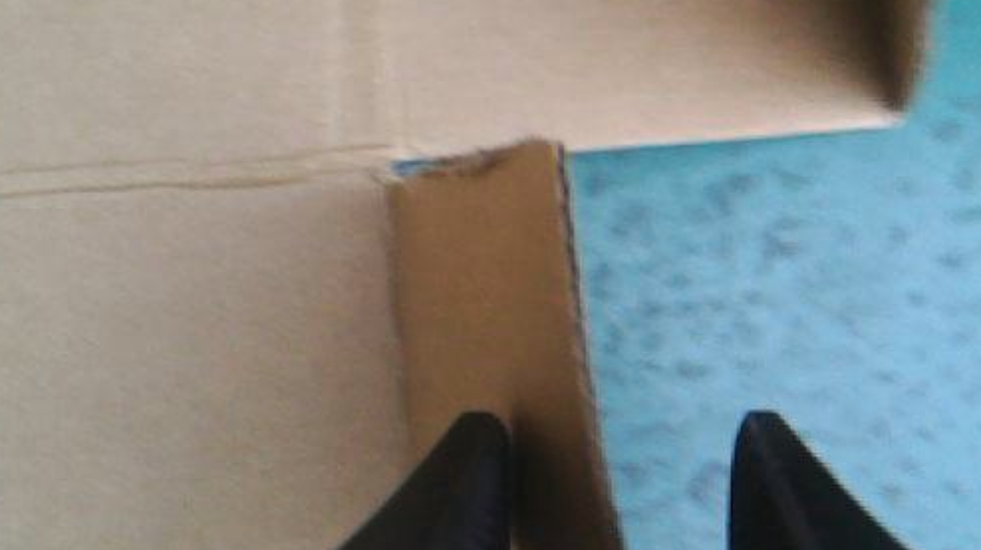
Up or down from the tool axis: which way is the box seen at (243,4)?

up

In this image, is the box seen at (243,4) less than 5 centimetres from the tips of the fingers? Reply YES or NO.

NO

